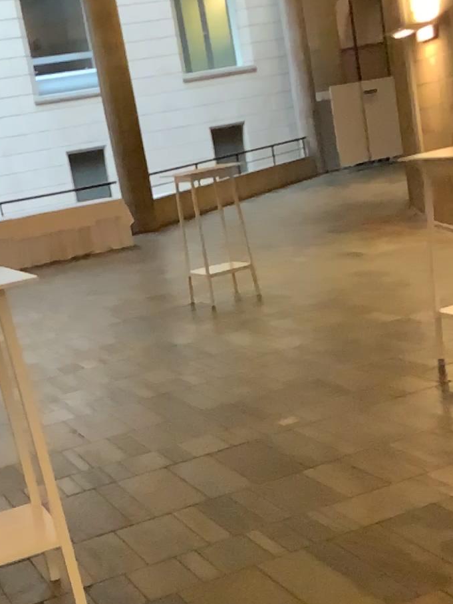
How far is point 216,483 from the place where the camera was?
458cm

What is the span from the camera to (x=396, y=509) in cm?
397

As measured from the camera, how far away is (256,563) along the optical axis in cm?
371

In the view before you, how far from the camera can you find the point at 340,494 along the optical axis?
4.22 meters
